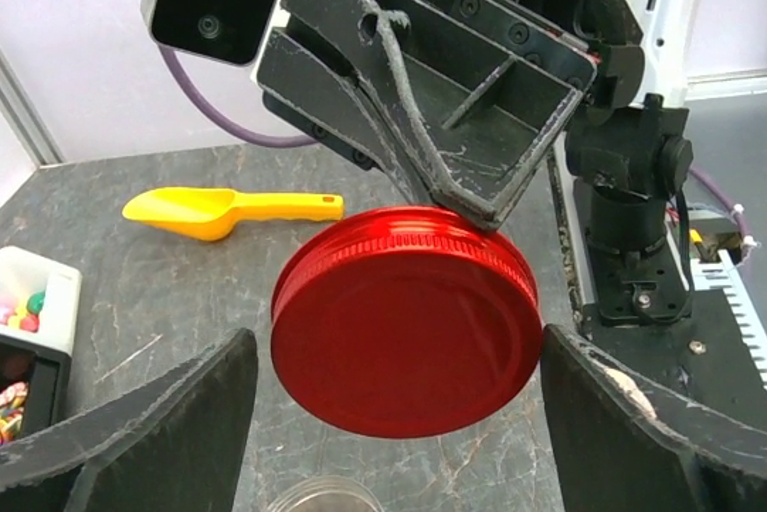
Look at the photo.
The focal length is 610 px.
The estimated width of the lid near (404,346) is 0.059 meters.
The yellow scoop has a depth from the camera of 0.632 meters.
